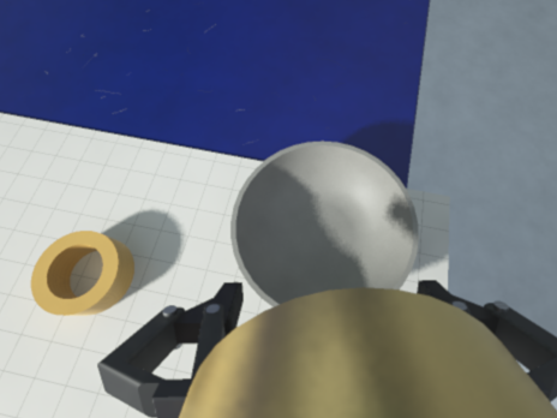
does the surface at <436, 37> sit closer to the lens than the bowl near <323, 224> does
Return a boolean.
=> false
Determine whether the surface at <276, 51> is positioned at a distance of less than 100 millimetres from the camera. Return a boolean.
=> false
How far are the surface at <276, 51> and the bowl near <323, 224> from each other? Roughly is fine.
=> 168 millimetres
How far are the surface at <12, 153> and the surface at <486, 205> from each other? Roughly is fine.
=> 1022 millimetres
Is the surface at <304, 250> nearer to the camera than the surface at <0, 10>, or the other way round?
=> the surface at <304, 250>
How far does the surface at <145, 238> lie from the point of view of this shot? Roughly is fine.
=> 213 millimetres
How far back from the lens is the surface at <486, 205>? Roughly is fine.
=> 841 millimetres
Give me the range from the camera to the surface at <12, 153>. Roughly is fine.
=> 244 millimetres
